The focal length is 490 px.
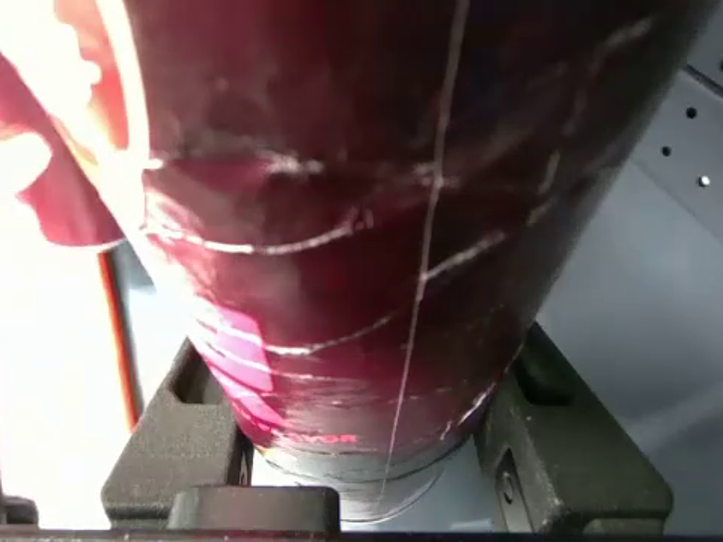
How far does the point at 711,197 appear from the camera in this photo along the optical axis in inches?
10.37

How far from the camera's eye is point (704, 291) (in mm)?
250

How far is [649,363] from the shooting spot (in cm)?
23.1

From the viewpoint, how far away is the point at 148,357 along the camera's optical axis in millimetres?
230

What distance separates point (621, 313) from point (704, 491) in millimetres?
79

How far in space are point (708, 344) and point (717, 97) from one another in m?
0.118

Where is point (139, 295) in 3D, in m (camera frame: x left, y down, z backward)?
(0.116, 0.013, -0.249)

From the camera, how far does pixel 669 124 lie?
274 millimetres

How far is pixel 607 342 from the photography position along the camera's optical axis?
0.779 ft

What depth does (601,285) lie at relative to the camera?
255 millimetres

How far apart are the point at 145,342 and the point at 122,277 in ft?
0.143

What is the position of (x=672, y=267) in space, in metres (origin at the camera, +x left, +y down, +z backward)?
(-0.155, -0.002, -0.258)

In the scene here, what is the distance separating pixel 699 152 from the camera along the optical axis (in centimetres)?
26.3

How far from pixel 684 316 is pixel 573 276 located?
51 mm

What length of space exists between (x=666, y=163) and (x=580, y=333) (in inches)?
4.59

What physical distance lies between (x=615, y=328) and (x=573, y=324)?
0.061 ft

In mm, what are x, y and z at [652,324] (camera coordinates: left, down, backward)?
(-136, 25, -242)

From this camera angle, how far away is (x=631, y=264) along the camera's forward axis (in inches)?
10.25
